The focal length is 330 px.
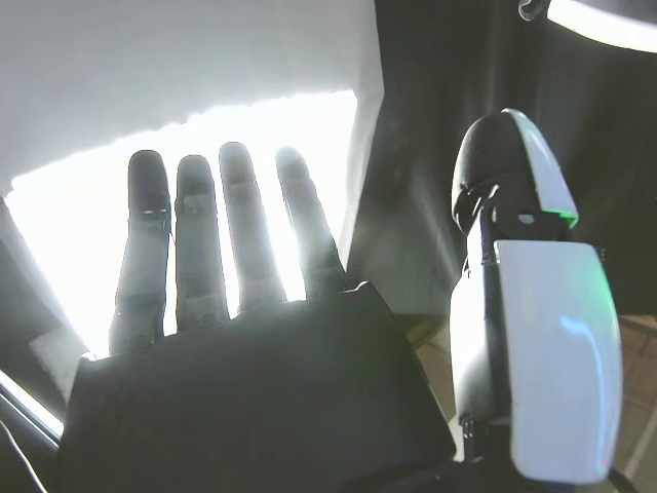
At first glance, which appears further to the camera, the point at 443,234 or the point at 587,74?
the point at 443,234

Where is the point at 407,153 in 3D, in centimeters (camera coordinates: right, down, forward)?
(18.0, -25.9, 76.6)

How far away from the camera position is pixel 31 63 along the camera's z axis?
1.046ft

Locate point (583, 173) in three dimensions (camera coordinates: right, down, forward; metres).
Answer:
(0.621, -0.223, 0.773)

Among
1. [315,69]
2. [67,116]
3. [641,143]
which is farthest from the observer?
[641,143]

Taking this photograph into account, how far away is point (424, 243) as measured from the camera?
944 mm

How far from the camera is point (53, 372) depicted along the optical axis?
0.635 meters

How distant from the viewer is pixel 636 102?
66.8cm

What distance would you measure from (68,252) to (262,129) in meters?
0.317

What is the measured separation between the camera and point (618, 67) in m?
0.641

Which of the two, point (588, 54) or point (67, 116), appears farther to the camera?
point (588, 54)

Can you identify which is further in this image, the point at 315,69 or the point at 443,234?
the point at 443,234

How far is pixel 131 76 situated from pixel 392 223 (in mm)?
688

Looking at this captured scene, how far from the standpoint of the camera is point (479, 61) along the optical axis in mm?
674

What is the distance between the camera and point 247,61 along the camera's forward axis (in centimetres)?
43.6

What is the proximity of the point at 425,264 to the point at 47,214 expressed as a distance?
2.895 feet

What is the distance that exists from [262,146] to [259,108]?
5.6cm

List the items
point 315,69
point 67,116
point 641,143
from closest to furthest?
point 67,116
point 315,69
point 641,143

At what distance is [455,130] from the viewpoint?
0.749 meters

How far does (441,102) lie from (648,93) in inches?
17.46

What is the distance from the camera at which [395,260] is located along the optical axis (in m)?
1.001

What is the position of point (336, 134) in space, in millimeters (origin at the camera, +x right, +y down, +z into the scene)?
(11, -237, 596)

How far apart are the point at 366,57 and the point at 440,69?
0.202m
